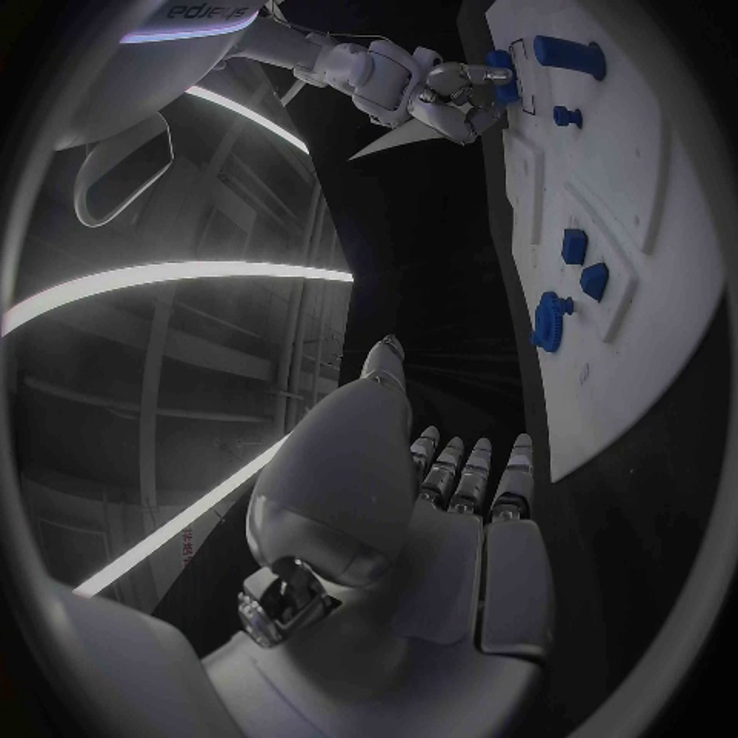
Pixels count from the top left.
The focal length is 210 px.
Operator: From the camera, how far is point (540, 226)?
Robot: Around 15.3 centimeters.
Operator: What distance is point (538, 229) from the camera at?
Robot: Around 15.6 centimeters.
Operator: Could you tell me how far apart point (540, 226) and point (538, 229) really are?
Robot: Around 0.3 centimeters.
